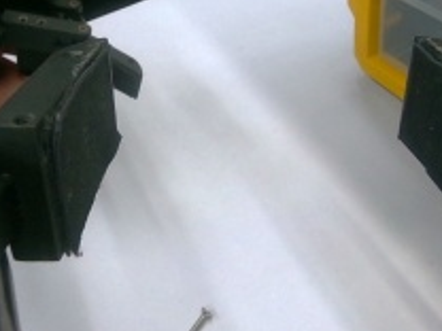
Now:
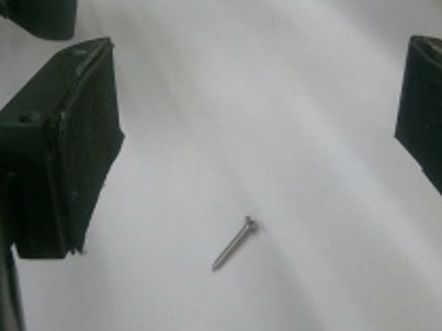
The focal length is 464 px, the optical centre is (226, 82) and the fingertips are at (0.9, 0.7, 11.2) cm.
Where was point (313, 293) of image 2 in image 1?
out of view
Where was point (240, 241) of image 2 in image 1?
[197, 328]
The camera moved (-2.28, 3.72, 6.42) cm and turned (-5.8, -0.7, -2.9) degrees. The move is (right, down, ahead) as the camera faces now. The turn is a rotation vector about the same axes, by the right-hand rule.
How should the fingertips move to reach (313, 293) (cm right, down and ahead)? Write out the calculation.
Match in image 1: out of view, so can't triangulate
Estimated depth ≈ 16.6 cm
Right of the camera = (x - centre x) × depth / focal length = (313 - 226) × 16.6 / 464 = 3.1 cm
Down from the camera = (y - centre y) × depth / focal length = (293 - 82) × 16.6 / 464 = 7.5 cm
Offset = (right, down, depth) - fingertips = (3.1, 7.5, 16.6) - (0.9, 0.7, 11.2) = (2.2, 6.8, 5.4) cm
Between the fingers? no
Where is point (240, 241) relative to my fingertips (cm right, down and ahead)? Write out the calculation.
Match in image 1: (197, 328)
Lens distortion: small
Without the rotation = (197, 328) rotated by (5.8, 0.7, 2.9) degrees = (193, 269)
Parallax in x = 193 - 240 = -47 px
Pixels from centre = 193 - 226 = -33 px
Depth = (focal length × move right - pixels from centre × move ahead) / parallax = (464 × (-2.28) - (-33) × 6.42) / (-47) = (-1057.92 - (-211.86)) / (-47) = -846.06 / (-47) = 18.0 cm
Right of the camera = (x - centre x) × depth / focal length = (240 - 226) × 18.0 / 464 = 0.5 cm
Down from the camera = (y - centre y) × depth / focal length = (241 - 82) × 18.0 / 464 = 6.2 cm
Offset = (right, down, depth) - fingertips = (0.5, 6.2, 18.0) - (0.9, 0.7, 11.2) = (-0.4, 5.5, 6.8) cm
Between the fingers? no
